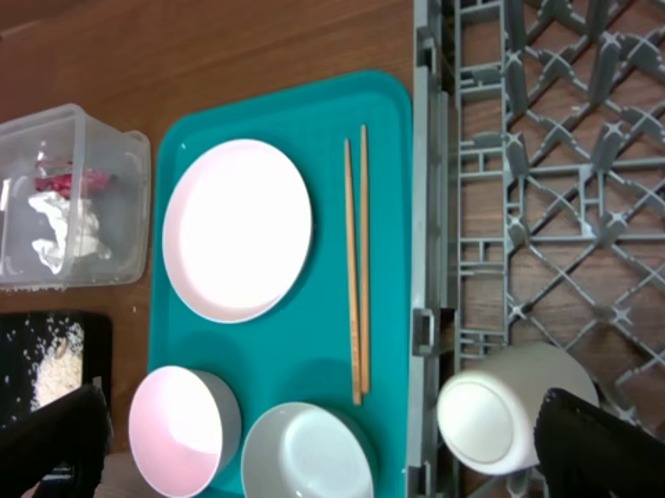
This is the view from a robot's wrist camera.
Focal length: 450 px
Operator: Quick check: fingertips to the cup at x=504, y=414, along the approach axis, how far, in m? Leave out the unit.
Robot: 0.108
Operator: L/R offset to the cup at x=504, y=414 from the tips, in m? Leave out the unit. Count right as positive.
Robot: 0.097
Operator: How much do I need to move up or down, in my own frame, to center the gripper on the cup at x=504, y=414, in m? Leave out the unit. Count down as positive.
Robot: 0.108
